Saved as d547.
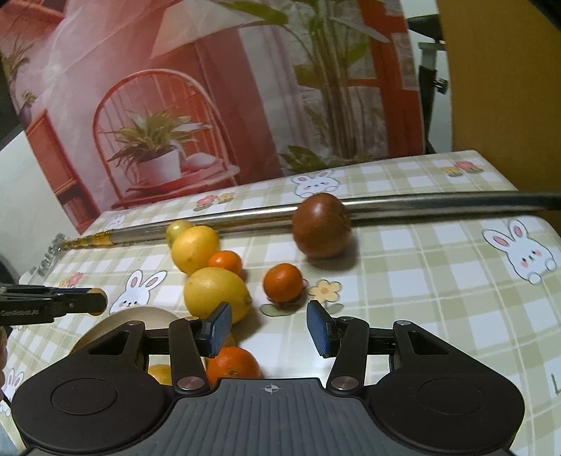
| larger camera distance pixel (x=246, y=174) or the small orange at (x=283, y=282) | pixel (x=246, y=174) |
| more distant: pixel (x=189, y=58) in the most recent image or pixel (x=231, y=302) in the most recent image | pixel (x=189, y=58) in the most recent image |
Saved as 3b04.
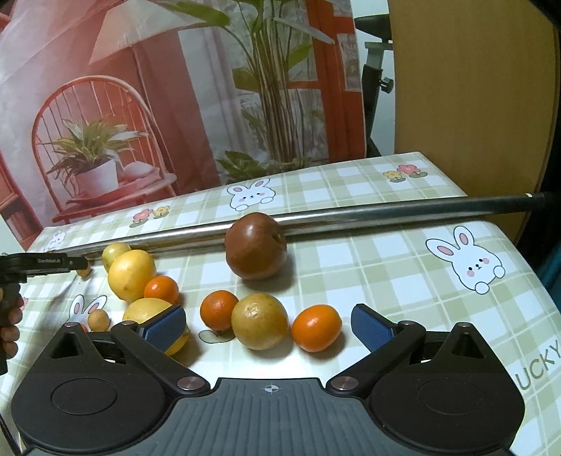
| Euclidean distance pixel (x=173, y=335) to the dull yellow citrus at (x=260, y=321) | 8.9 centimeters |
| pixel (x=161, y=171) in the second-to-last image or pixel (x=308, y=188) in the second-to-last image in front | pixel (x=308, y=188) in the second-to-last image |
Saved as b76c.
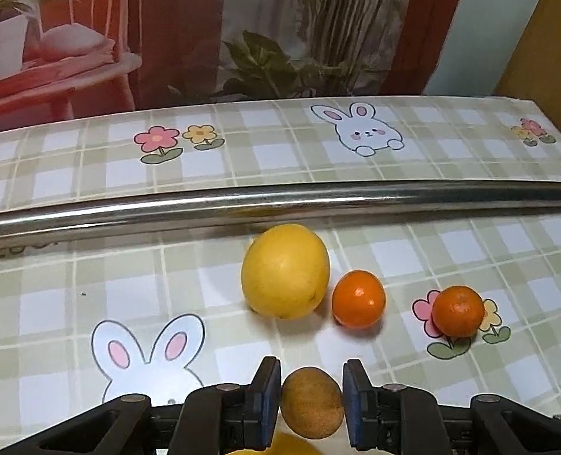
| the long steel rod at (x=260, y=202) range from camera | 30.7 centimeters |
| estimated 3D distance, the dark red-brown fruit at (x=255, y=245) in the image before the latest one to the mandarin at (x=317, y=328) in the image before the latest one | 9.1 centimeters |
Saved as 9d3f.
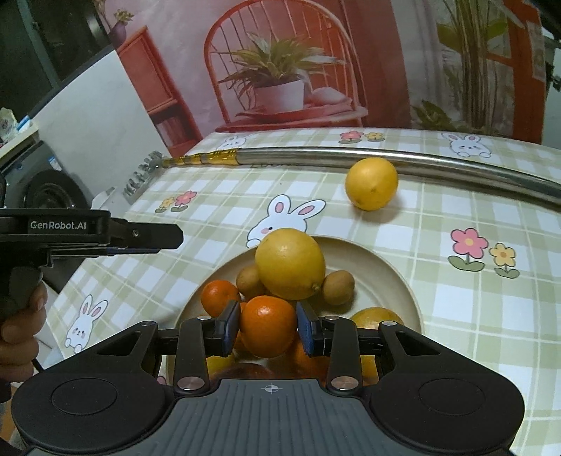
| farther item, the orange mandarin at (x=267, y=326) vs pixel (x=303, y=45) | pixel (x=303, y=45) |
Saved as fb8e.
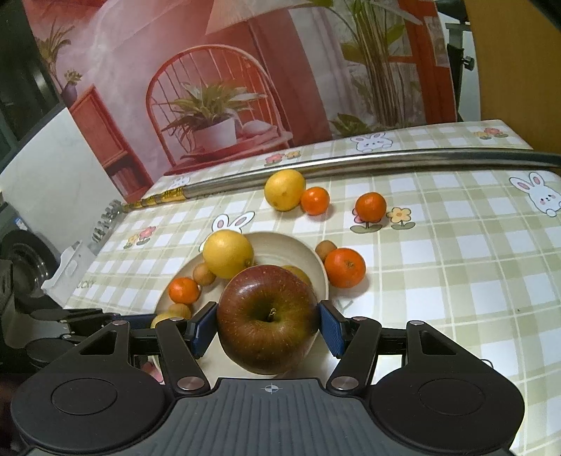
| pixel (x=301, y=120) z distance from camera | 67.3 centimeters |
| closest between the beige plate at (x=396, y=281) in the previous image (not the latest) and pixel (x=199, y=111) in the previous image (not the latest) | the beige plate at (x=396, y=281) in the previous image (not the latest) |
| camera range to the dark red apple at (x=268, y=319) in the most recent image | 12.7 centimeters |
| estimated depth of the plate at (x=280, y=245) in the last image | 29.4 centimeters |
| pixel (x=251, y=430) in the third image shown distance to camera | 9.6 centimeters |
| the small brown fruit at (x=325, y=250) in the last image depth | 26.0 centimeters |
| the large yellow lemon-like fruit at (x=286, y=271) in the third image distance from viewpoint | 24.9 centimeters |
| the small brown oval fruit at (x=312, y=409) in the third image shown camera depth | 13.1 centimeters |
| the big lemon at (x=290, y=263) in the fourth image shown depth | 19.0 centimeters |
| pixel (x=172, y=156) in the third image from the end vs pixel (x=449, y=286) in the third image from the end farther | pixel (x=172, y=156) in the third image from the end |
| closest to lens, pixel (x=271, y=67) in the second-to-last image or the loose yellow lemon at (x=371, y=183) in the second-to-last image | the loose yellow lemon at (x=371, y=183) in the second-to-last image |
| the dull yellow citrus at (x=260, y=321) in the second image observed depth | 19.0 centimeters |
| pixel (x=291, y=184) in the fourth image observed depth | 35.1 centimeters |
